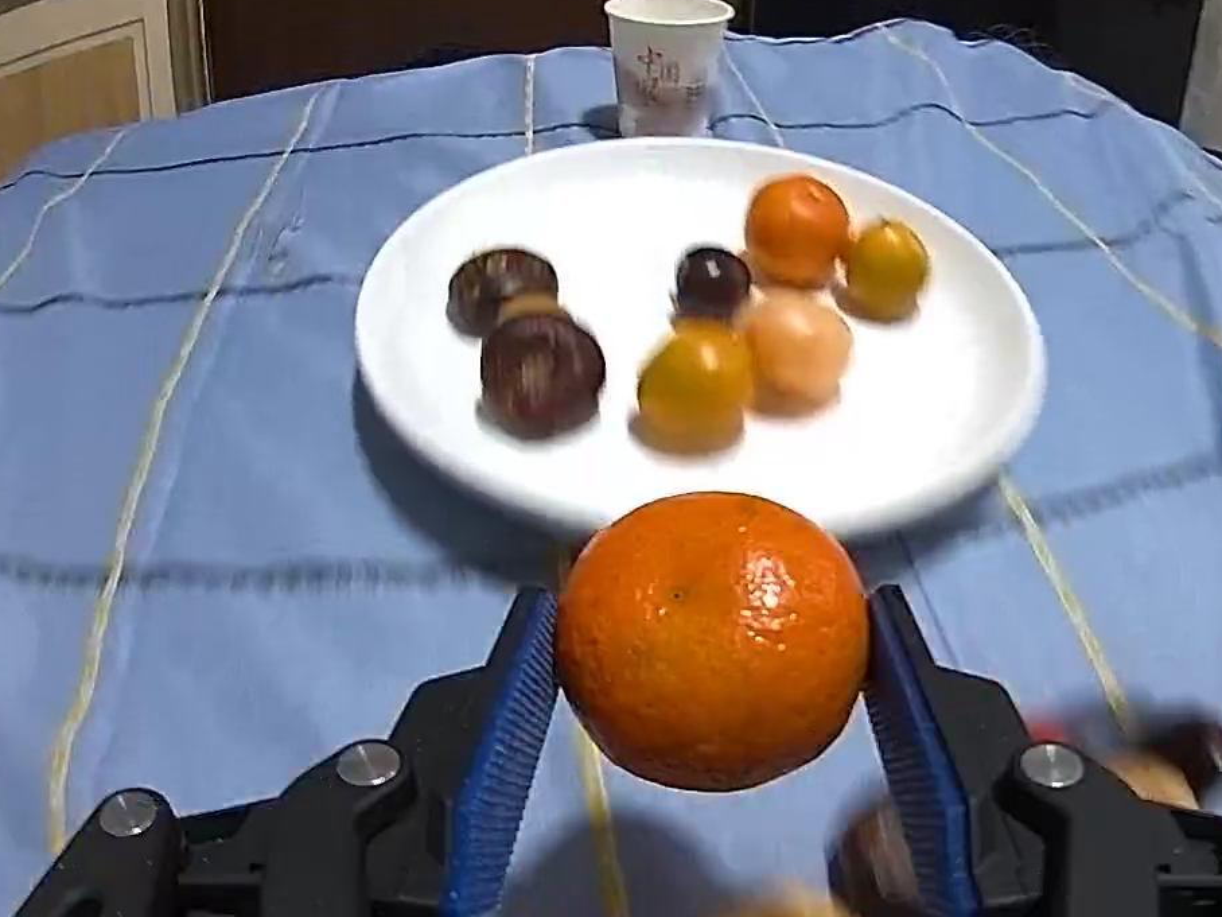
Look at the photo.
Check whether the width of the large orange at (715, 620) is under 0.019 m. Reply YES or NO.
NO
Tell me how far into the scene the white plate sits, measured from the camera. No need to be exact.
0.30 m
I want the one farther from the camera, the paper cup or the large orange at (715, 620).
the paper cup
